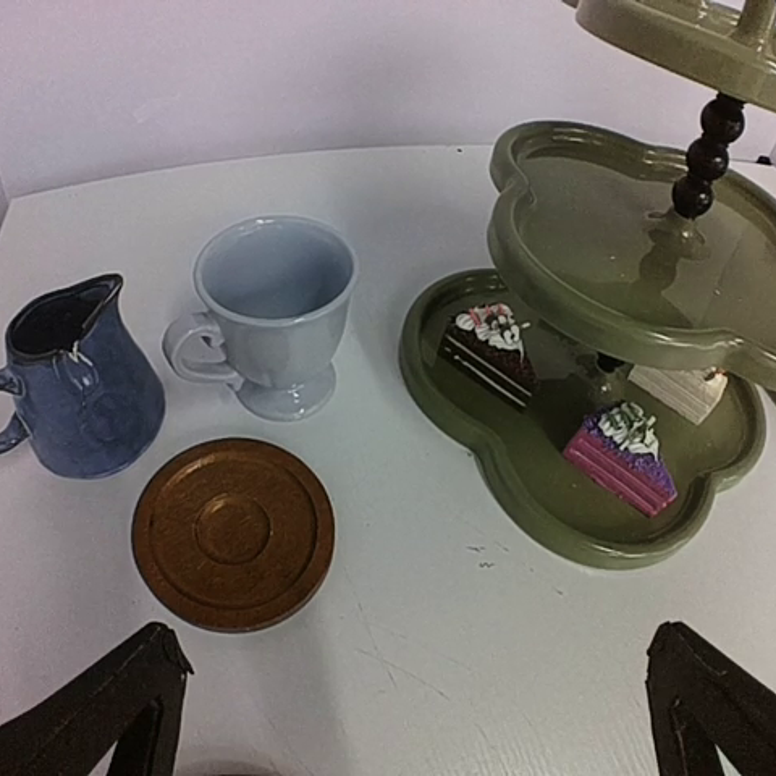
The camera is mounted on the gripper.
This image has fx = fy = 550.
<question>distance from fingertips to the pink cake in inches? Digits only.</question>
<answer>9.3</answer>
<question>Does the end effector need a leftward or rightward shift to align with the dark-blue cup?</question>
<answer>left</answer>
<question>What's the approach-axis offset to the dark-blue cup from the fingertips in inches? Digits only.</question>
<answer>6.3</answer>
